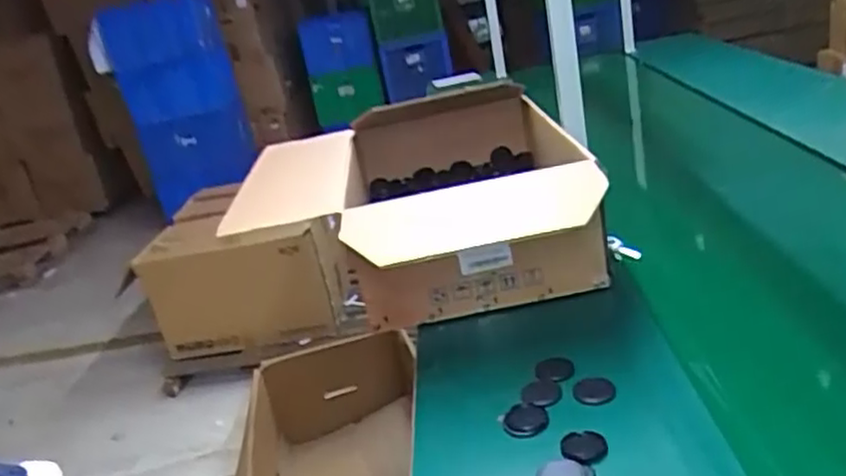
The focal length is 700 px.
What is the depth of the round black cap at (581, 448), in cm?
78.2
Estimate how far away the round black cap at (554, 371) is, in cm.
93.2
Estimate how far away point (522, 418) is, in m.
0.837
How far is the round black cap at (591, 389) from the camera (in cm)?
86.9
